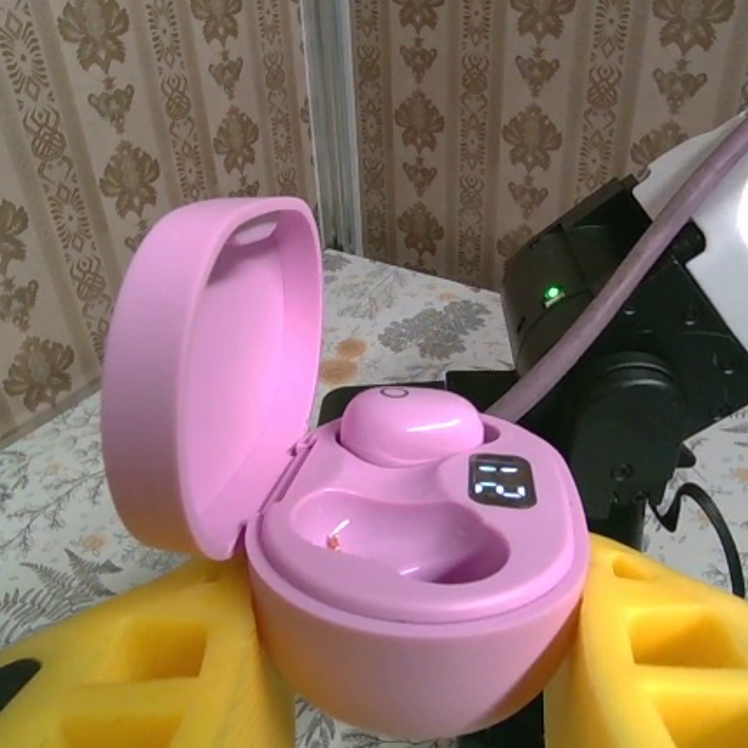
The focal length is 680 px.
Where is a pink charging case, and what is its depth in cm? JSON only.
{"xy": [423, 609], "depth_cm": 6.4}
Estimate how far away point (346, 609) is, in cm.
6.6
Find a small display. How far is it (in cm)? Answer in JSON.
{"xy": [500, 479], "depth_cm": 8.8}
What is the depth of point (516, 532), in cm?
7.7
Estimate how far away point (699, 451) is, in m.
0.537
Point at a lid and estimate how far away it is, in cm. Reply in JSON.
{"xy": [207, 366], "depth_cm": 8.6}
